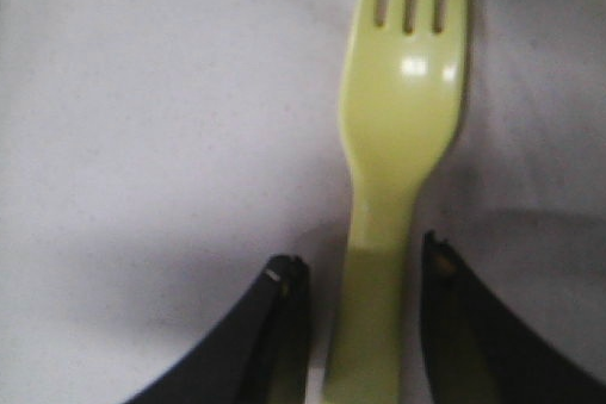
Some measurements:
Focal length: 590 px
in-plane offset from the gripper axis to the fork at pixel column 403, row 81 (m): right 0.008, up 0.039
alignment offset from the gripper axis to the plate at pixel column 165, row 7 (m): left 0.043, up 0.052
